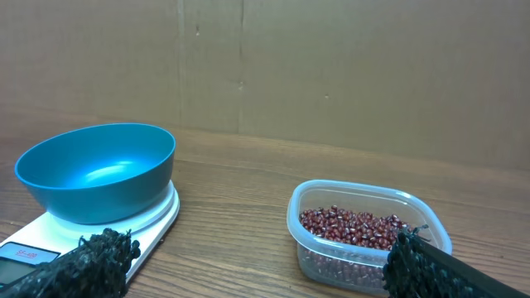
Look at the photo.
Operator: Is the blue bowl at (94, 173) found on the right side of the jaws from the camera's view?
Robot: no
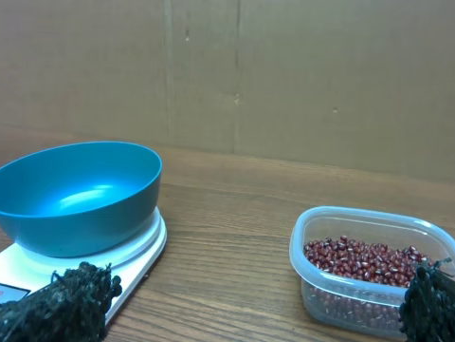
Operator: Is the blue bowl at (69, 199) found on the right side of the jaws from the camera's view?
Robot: no
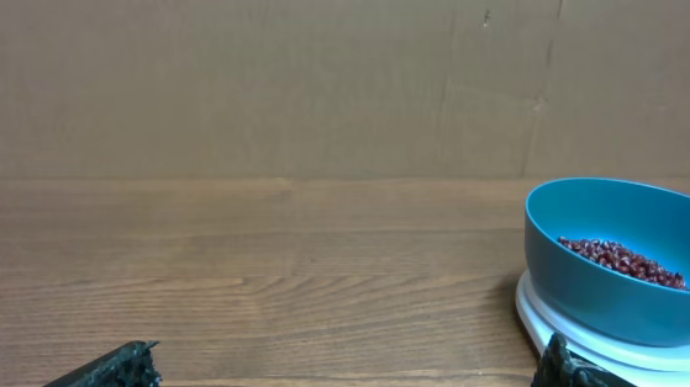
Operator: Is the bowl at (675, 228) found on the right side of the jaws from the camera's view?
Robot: yes
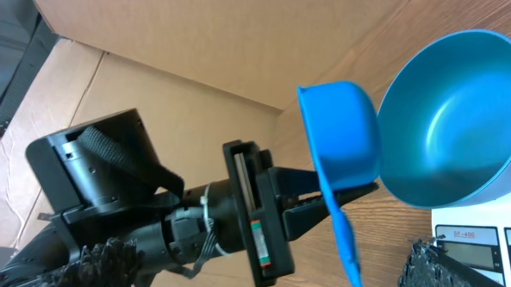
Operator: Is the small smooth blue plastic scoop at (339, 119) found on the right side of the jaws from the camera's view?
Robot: yes
